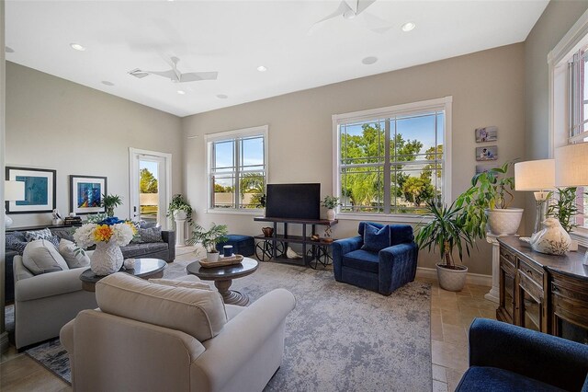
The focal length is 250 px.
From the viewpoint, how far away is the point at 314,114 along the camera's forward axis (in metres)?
4.77

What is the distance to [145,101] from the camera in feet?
17.6

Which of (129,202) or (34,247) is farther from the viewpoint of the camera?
(129,202)

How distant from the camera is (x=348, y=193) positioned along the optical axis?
4.58 m

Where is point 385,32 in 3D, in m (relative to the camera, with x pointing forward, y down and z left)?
(3.05, -2.00, -1.12)

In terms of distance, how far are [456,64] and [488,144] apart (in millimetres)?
1258

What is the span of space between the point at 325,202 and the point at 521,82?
318 centimetres

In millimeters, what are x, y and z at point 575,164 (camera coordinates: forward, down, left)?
(1390, -177, -1573)

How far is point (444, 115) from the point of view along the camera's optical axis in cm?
376

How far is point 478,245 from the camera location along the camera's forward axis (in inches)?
142

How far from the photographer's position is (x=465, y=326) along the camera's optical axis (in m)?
2.41

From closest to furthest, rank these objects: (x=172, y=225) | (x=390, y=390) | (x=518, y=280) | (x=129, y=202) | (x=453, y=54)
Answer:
1. (x=390, y=390)
2. (x=518, y=280)
3. (x=453, y=54)
4. (x=129, y=202)
5. (x=172, y=225)

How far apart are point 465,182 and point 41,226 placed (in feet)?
21.0

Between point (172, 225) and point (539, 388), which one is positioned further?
point (172, 225)

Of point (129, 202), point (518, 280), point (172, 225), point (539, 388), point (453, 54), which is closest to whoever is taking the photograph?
point (539, 388)

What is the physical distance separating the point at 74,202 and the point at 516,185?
6.31m

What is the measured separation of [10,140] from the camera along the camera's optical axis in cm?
373

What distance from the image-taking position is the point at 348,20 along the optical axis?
2842 mm

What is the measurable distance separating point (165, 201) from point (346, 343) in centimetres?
553

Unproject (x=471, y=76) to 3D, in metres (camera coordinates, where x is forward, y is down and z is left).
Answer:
(3.57, -1.71, -2.55)

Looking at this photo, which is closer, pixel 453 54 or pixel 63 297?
pixel 63 297

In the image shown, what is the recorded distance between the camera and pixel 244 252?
4980 mm

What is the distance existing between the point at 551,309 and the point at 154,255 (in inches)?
195
